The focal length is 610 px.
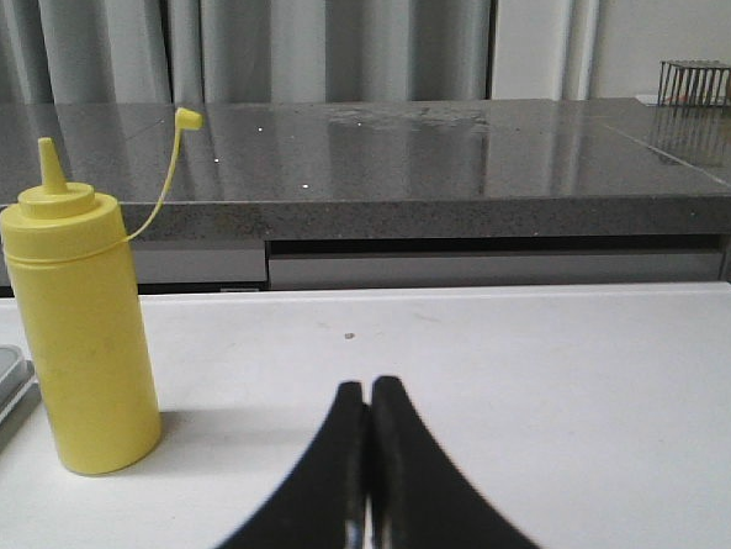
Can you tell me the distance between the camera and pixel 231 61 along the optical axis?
112.1 cm

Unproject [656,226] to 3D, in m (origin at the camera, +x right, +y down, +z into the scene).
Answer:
(0.277, -0.046, 0.580)

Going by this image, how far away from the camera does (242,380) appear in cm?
47.0

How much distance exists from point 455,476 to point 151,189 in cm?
58.5

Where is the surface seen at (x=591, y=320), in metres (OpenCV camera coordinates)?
(0.203, 0.041, 0.549)

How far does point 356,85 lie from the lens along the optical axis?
1.190m

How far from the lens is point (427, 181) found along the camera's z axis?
0.627 metres

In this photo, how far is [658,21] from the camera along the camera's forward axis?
3.567 ft

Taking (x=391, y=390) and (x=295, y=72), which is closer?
(x=391, y=390)

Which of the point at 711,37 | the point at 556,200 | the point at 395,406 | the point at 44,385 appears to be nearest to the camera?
the point at 395,406

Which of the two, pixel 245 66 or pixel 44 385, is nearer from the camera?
pixel 44 385

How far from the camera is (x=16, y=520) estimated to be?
1.135 feet

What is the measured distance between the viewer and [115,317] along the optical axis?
344 mm

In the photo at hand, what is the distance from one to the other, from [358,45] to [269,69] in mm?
178

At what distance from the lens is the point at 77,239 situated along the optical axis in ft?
1.039

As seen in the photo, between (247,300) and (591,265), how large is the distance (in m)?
0.345

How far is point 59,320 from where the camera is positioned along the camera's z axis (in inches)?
12.91

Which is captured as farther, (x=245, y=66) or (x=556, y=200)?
(x=245, y=66)

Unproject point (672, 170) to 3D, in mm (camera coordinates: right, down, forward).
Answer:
(328, -111, 651)

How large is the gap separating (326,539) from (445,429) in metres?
0.360

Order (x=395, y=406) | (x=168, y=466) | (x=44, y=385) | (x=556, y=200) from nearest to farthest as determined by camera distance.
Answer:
(x=395, y=406)
(x=44, y=385)
(x=168, y=466)
(x=556, y=200)

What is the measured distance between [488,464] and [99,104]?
102.5 centimetres

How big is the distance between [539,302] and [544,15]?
0.712 m
